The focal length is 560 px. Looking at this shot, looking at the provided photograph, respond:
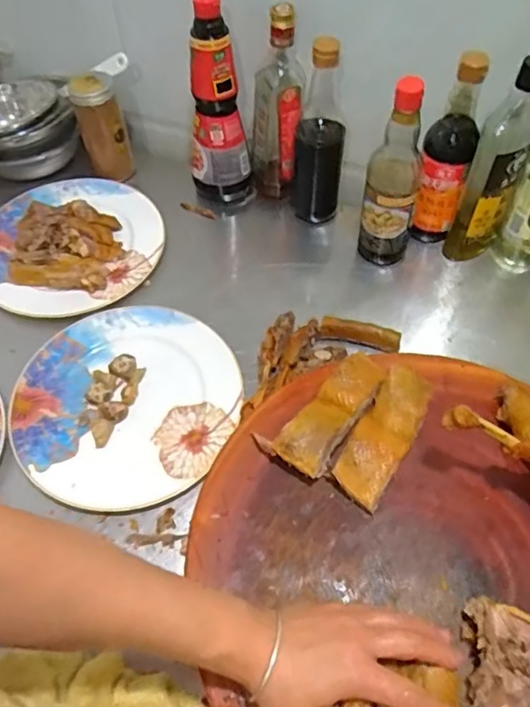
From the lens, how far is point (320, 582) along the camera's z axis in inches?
17.91

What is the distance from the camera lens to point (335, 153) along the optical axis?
0.700 meters

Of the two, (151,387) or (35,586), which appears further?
(151,387)

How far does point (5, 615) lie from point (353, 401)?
13.09 inches

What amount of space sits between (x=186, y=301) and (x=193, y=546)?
36.5 cm

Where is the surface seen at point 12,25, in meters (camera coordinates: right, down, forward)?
(-0.456, -0.592, 1.004)

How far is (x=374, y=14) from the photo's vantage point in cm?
61.0

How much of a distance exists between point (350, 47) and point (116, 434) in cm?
52.2

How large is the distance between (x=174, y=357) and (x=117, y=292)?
128 millimetres

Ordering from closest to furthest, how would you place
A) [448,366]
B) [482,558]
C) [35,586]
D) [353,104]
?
1. [35,586]
2. [482,558]
3. [448,366]
4. [353,104]

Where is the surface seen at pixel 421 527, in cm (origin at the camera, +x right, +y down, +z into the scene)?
(13.5, 15.0, 48.1)

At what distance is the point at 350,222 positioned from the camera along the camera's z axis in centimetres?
82.3

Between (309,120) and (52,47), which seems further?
(52,47)

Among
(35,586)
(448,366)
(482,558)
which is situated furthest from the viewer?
(448,366)

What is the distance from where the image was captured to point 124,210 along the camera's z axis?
813 mm

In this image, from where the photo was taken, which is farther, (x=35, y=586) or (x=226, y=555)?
(x=226, y=555)

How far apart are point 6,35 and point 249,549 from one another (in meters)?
1.040

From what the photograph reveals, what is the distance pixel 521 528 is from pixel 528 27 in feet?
1.642

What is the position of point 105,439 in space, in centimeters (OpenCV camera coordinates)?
(-17.5, 9.4, 61.0)

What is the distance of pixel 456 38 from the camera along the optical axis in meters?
0.602

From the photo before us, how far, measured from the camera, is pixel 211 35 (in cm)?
65.0

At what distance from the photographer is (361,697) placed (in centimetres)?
37.2

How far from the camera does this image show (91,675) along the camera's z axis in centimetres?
46.4
